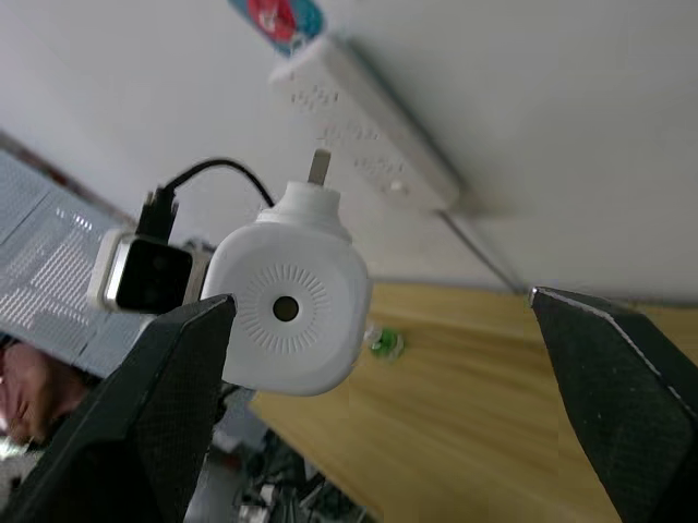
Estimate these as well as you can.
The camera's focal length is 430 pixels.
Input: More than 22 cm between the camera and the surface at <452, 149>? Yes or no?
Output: Yes
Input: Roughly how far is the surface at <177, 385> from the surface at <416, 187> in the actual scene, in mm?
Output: About 356 mm
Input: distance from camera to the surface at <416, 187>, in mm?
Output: About 402 mm
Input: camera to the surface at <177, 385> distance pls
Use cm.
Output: About 7.1 cm
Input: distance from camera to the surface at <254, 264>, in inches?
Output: About 5.9 in
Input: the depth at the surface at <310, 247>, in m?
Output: About 0.150 m
